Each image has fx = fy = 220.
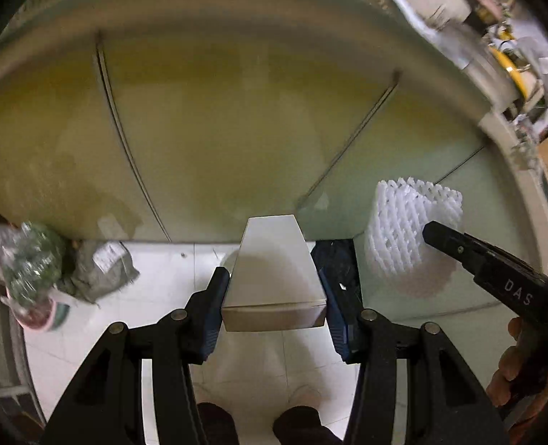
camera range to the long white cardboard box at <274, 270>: 0.124 m
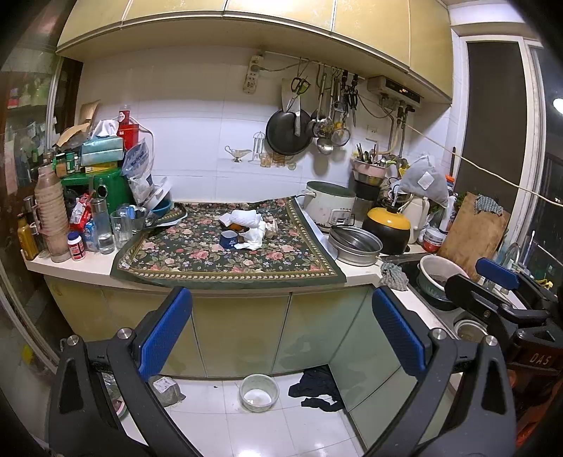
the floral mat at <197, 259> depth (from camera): 0.655 m
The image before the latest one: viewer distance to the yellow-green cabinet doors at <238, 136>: 0.323 m
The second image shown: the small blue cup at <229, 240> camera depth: 0.744 m
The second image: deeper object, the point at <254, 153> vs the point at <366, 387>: the point at <254, 153>
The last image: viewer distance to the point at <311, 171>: 1.113 m
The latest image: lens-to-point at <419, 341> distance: 0.064 m
